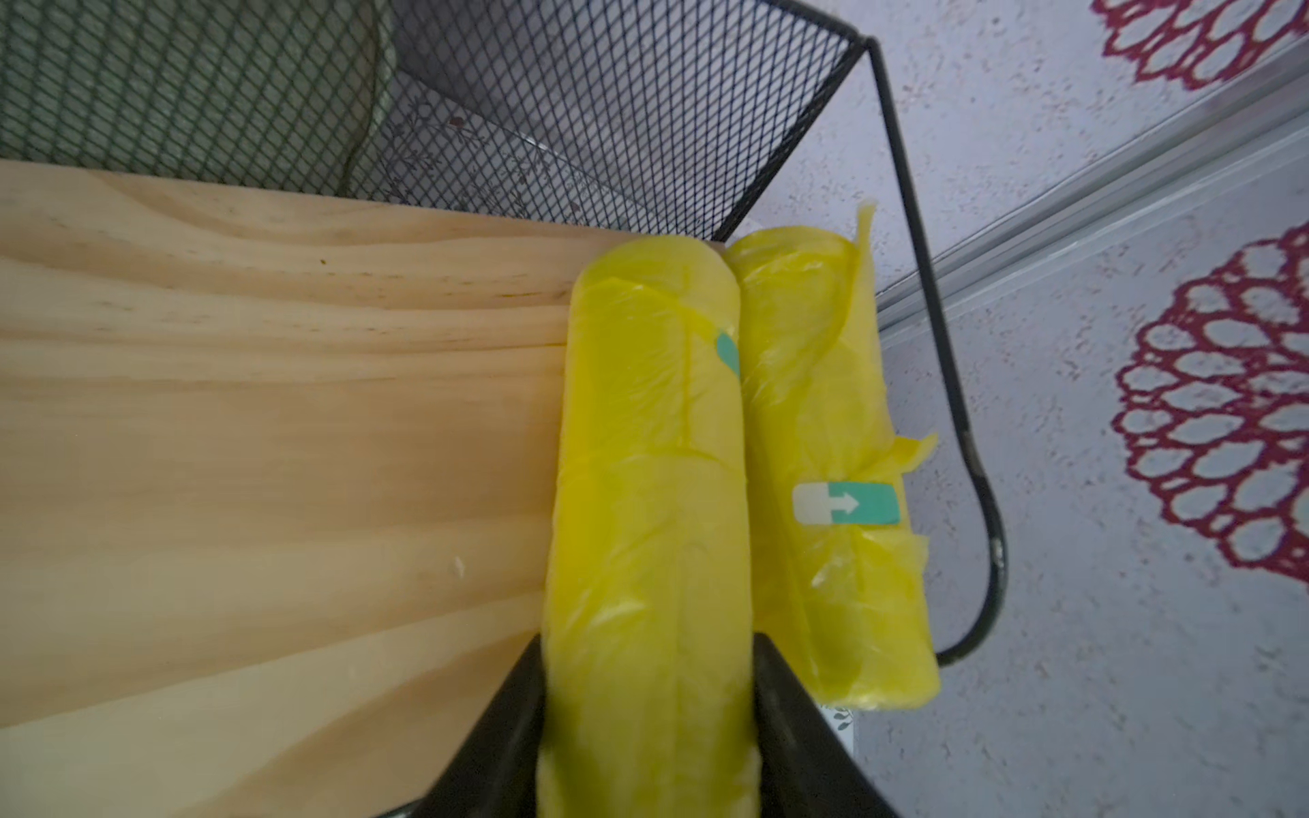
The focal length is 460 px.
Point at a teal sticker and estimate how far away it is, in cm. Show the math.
Pixel: (825, 504)
Edges: (793, 503), (898, 503)
Size in pixels = 898 − 793 = 105 px
True size ≈ 2.8 cm
Depth = focal length × true size ÷ size in pixels = 460 × 2.8 ÷ 105 = 12.3 cm
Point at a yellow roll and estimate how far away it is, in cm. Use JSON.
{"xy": [648, 742], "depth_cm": 7.3}
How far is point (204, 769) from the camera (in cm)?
9.3
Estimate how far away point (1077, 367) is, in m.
0.349
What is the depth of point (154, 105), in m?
0.130
